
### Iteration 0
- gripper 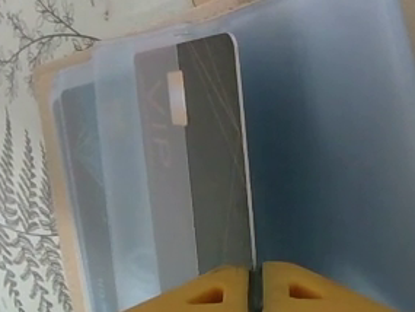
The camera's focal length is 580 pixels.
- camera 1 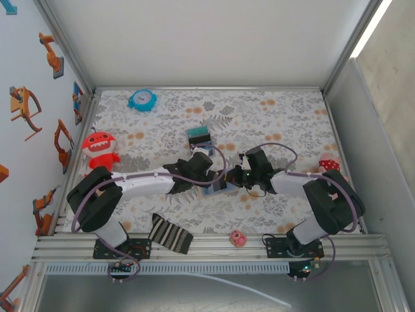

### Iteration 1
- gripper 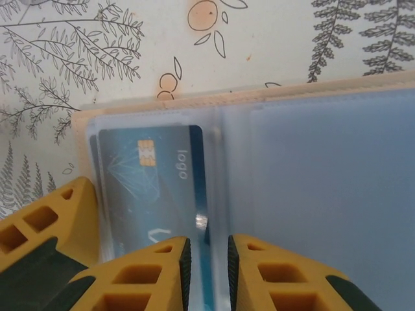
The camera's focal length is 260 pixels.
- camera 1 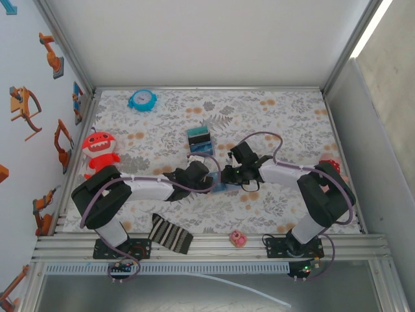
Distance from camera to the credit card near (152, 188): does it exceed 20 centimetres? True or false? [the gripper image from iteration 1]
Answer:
false
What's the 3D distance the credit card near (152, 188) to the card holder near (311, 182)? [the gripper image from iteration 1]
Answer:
roughly 6.4 centimetres
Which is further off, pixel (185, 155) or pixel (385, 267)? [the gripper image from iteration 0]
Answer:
pixel (185, 155)
